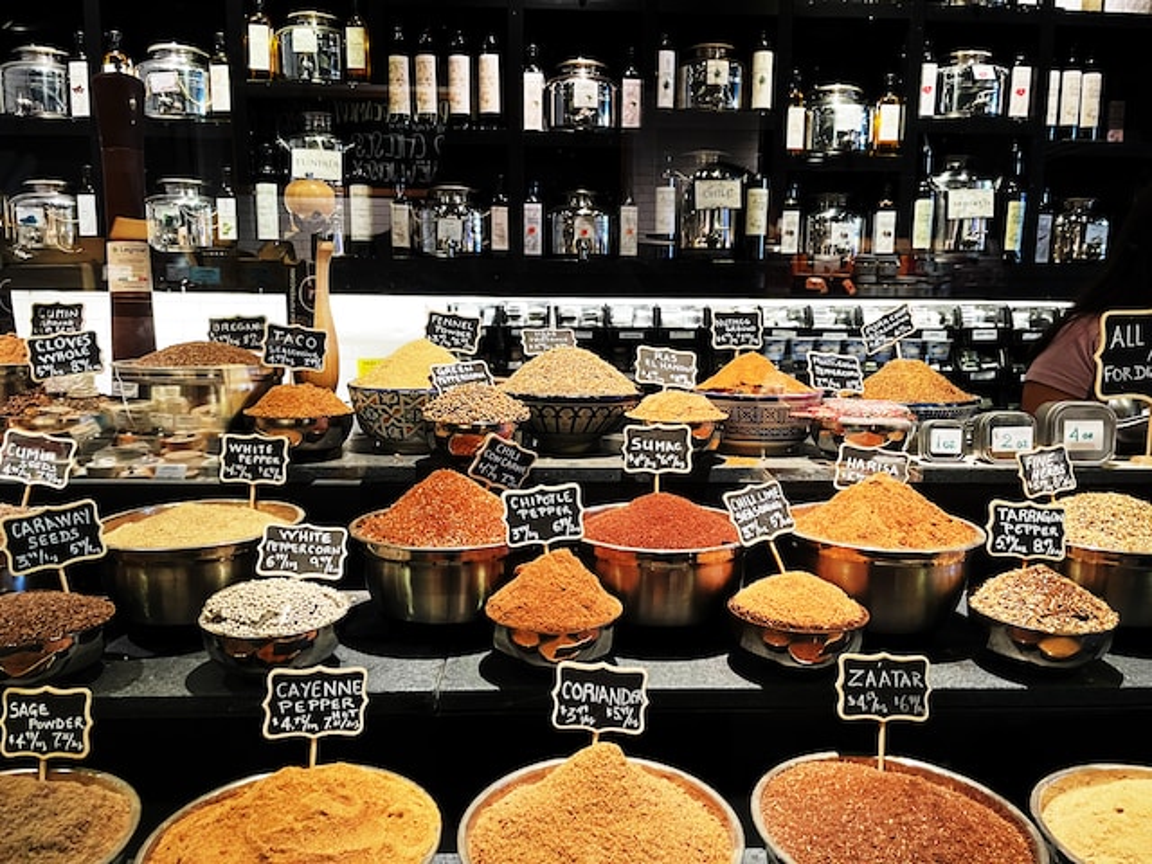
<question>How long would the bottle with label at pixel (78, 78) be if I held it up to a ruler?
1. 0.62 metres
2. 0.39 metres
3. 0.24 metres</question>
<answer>3. 0.24 metres</answer>
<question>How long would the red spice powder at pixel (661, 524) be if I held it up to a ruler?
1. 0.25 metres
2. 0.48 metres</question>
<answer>1. 0.25 metres</answer>
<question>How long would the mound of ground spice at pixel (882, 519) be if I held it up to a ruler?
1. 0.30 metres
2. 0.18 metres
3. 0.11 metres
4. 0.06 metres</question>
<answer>1. 0.30 metres</answer>
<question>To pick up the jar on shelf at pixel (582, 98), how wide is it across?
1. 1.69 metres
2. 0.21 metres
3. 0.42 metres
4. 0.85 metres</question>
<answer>2. 0.21 metres</answer>
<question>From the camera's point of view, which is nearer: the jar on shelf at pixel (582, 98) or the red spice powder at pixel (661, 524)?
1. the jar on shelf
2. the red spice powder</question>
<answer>2. the red spice powder</answer>
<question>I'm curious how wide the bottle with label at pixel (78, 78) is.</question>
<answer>0.05 metres</answer>
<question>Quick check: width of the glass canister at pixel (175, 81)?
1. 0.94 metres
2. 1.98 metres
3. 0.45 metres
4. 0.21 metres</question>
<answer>4. 0.21 metres</answer>
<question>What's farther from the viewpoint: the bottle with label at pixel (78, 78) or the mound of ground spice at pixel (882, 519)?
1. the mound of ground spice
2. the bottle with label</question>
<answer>2. the bottle with label</answer>
